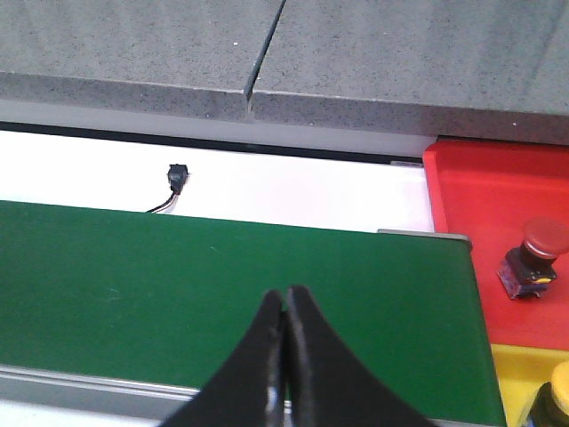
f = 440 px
Input: If something struck the yellow tray at pixel [524, 368] on its left as seen in the photo, would the yellow tray at pixel [524, 368] move toward the middle or the edge of the frame?
Output: The edge
Input: To drag the yellow tray at pixel [524, 368] toward the centre of the photo, which way should it be pulled, right or left?
Output: Left
